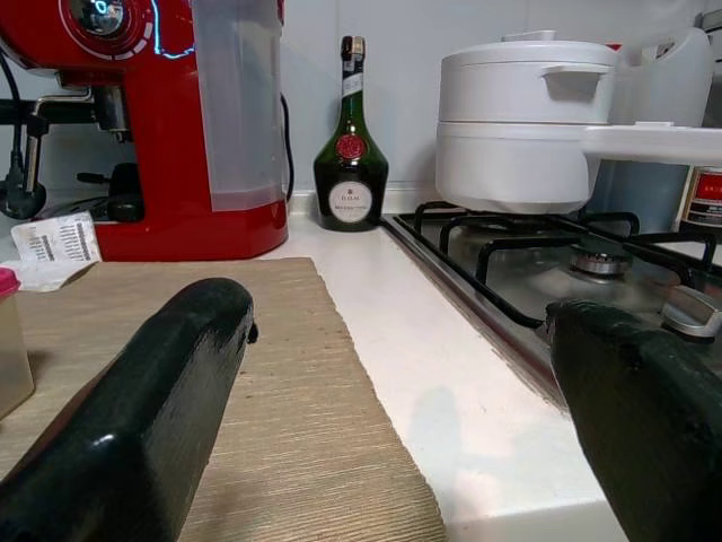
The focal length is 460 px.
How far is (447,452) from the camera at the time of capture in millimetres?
202

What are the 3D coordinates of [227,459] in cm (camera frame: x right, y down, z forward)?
(-5.5, 8.2, 19.2)

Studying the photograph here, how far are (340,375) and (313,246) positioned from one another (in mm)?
299

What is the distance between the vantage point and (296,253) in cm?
51.4

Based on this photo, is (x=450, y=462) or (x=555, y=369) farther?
(x=450, y=462)

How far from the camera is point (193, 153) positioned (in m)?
0.44

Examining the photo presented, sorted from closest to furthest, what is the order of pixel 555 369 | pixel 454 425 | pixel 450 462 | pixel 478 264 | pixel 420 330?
pixel 555 369 < pixel 450 462 < pixel 454 425 < pixel 420 330 < pixel 478 264

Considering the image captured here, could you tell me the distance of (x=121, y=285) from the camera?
40.1 centimetres

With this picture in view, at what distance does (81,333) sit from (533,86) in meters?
0.45

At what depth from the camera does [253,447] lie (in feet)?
0.65

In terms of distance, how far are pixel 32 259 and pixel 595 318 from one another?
50.6cm

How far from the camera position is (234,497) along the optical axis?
0.565 ft

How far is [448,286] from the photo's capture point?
40.3 cm

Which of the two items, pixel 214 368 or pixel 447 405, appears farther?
pixel 447 405

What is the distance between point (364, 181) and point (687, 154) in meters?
0.34

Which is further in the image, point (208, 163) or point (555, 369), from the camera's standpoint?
point (208, 163)

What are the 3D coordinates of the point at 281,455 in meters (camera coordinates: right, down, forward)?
(-0.033, 0.082, 0.194)

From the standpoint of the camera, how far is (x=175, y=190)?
0.45m

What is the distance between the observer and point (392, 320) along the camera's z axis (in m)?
0.34

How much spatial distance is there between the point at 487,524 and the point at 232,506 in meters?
0.10

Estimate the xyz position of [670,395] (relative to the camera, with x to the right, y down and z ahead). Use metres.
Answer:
(0.044, 0.018, 0.064)

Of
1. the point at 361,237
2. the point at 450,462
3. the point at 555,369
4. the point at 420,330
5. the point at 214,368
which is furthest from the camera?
the point at 361,237

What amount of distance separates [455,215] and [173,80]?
0.37 meters
